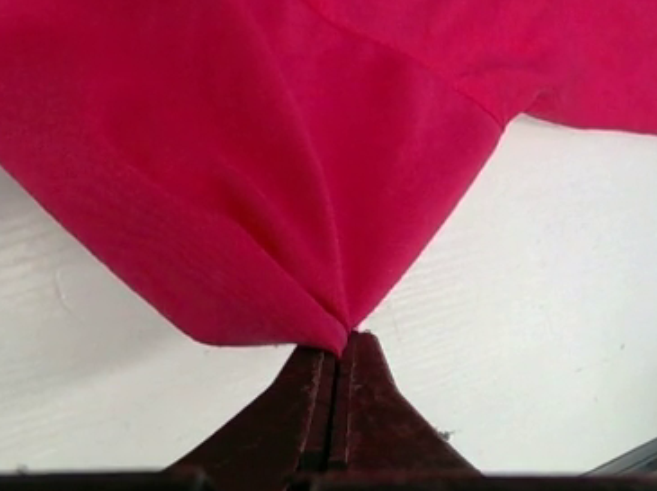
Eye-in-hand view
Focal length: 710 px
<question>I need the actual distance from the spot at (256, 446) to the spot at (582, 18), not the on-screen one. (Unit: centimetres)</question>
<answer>approximately 25.0cm</answer>
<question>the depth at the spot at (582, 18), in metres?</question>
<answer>approximately 0.277m</answer>
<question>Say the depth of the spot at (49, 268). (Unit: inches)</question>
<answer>approximately 8.8in</answer>
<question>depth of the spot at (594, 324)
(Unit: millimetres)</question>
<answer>approximately 348mm</answer>
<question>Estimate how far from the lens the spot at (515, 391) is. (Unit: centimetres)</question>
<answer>approximately 33.8cm</answer>
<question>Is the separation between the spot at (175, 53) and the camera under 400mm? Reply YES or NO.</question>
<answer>YES</answer>
